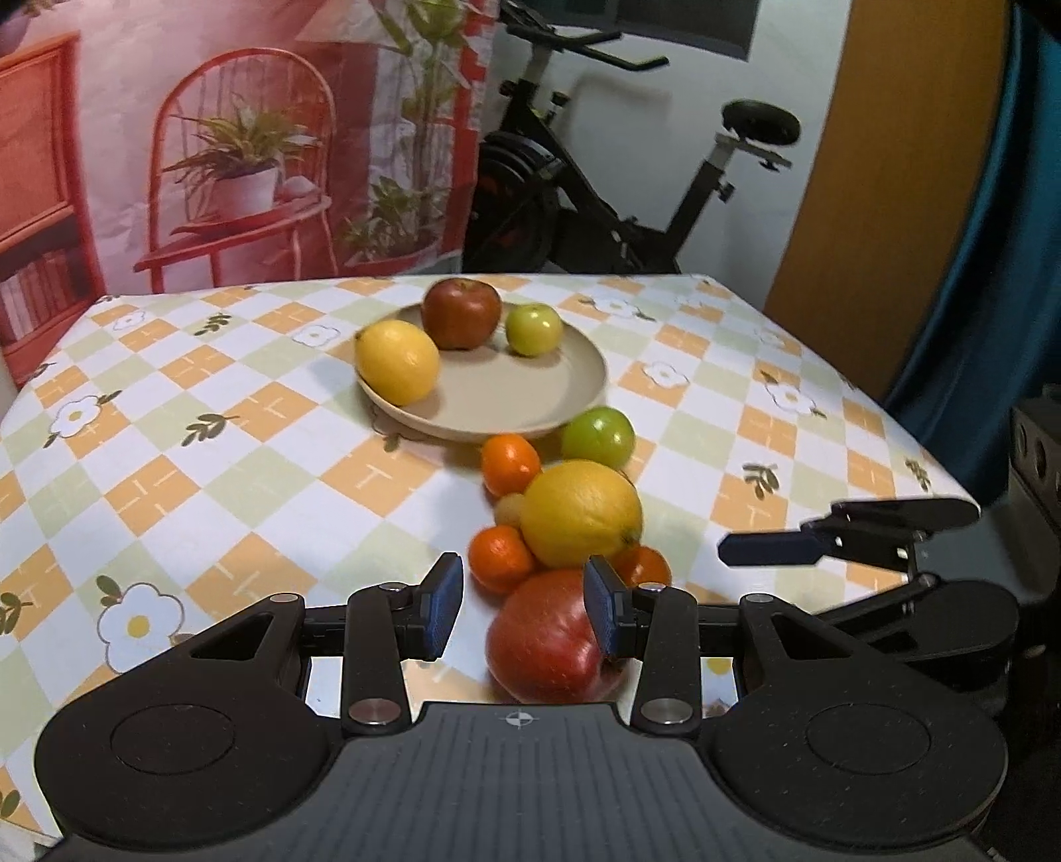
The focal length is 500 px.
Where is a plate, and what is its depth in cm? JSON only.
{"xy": [491, 390], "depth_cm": 37.6}
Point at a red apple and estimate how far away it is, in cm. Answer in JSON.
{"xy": [543, 654], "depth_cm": 17.4}
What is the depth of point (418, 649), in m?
0.100
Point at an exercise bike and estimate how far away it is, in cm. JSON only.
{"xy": [521, 225], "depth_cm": 137.0}
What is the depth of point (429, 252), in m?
1.286
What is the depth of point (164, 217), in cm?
60.9
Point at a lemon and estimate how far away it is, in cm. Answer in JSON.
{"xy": [396, 357], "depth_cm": 31.5}
